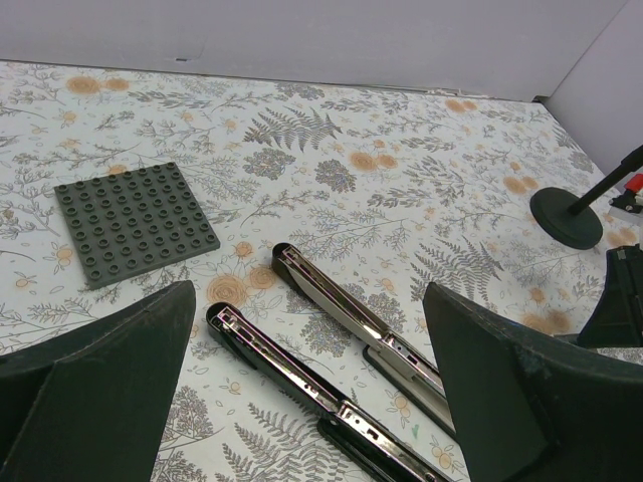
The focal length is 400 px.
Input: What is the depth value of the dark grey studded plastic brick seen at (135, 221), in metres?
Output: 0.400 metres
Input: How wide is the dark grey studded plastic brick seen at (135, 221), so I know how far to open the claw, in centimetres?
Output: 12.3 centimetres
